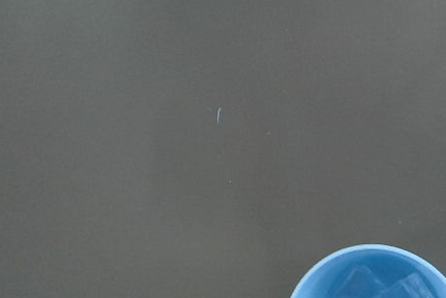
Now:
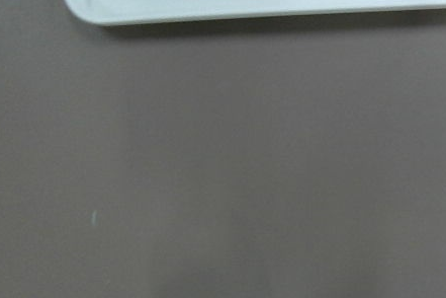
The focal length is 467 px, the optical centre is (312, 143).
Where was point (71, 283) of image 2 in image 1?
[151, 206]
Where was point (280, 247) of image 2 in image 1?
[375, 180]
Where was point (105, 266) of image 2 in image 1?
[188, 190]
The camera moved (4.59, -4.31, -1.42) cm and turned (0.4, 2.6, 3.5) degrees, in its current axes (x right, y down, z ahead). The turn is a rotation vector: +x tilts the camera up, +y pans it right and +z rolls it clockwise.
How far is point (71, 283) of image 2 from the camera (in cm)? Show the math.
Match in image 1: (151, 206)
Lens distortion: small
Without the rotation = (151, 206) rotated by (-0.4, -2.6, -3.5) degrees = (131, 221)
Parallax in y = 221 − 283 = -62 px
Pixels from centre = 221 − 143 = 78 px
Depth = (focal length × move down − pixels from centre × move ahead) ÷ parallax = (467 × (-4.31) − 78 × (-1.42)) ÷ (-62) = (-2012.77 − (-110.76)) ÷ (-62) = -1902.01 ÷ (-62) = 30.7 cm
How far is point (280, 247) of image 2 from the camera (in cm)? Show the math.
Match in image 1: (375, 180)
Lens distortion: small
Without the rotation = (375, 180) rotated by (-0.4, -2.6, -3.5) degrees = (356, 180)
Parallax in x = 356 − 280 = 76 px
Pixels from centre = 356 − 312 = 44 px
Depth = (focal length × move right − pixels from centre × move ahead) ÷ parallax = (467 × 4.59 − 44 × (-1.42)) ÷ 76 = (2143.53 − (-62.48)) ÷ 76 = 2206.01 ÷ 76 = 29.0 cm
